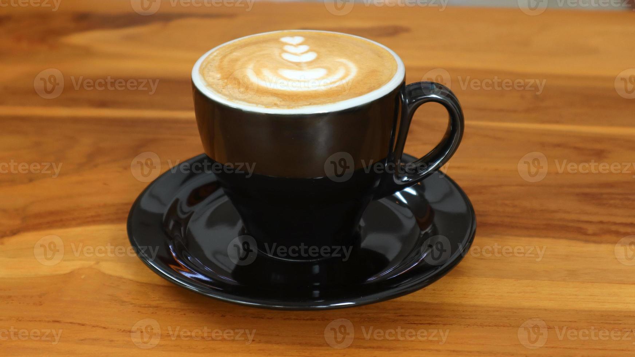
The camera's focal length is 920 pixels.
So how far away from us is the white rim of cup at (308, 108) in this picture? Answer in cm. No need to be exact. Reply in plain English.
Looking through the camera, the white rim of cup at (308, 108) is about 37 cm away.
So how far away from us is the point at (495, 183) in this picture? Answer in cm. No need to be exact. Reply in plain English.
Looking through the camera, the point at (495, 183) is about 50 cm away.
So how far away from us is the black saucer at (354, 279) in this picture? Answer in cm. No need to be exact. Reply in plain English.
Looking through the camera, the black saucer at (354, 279) is about 40 cm away.
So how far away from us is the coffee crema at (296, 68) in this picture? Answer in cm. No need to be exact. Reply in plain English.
Looking through the camera, the coffee crema at (296, 68) is about 41 cm away.
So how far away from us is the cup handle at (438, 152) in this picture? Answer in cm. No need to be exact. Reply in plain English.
Looking through the camera, the cup handle at (438, 152) is about 42 cm away.
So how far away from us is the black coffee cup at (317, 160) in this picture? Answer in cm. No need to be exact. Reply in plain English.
Looking through the camera, the black coffee cup at (317, 160) is about 39 cm away.
